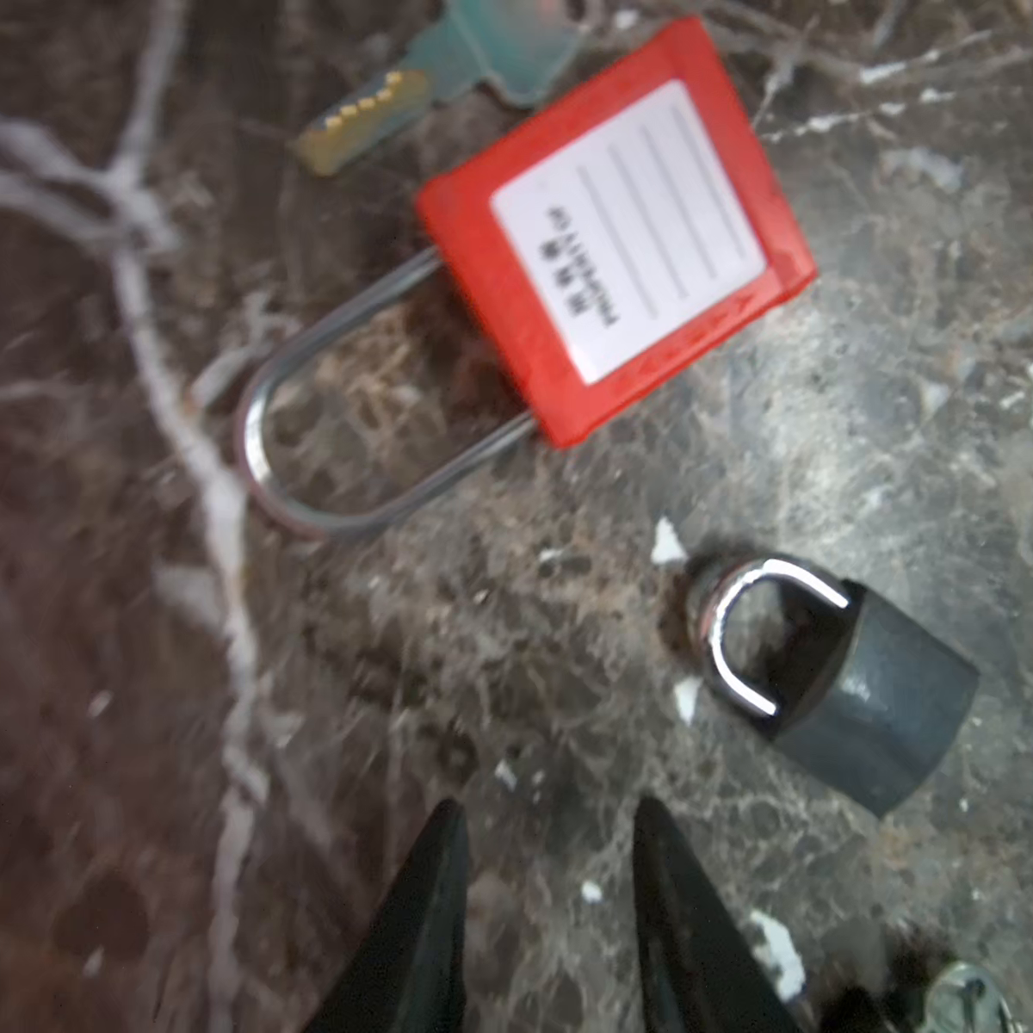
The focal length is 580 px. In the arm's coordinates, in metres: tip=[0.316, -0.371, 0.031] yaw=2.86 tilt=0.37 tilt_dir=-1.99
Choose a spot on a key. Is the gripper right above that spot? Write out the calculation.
Key: pixel (442, 71)
Where the gripper would land: (534, 777)
Error right in the image ≈ -0.015 m
Error up in the image ≈ 0.114 m
Image right, in the arm's axes = (cos(yaw), sin(yaw)) = (cos(2.86), sin(2.86)) = (-0.961, 0.278)
Image up, in the arm's axes = (-sin(yaw), cos(yaw)) = (-0.278, -0.961)
Move = error right * image right + error up * image up = -0.015 * (-0.961, 0.278) + 0.114 * (-0.278, -0.961) = (-0.017, -0.114) m
New position = tip + move = (0.316, -0.371) + (-0.017, -0.114) = (0.299, -0.485) m
Distance to move = sqrt((-0.017)^2 + (-0.114)^2) = 0.115 m
Lined up (within 0.02 m)? 0.115 >= 0.02, so no
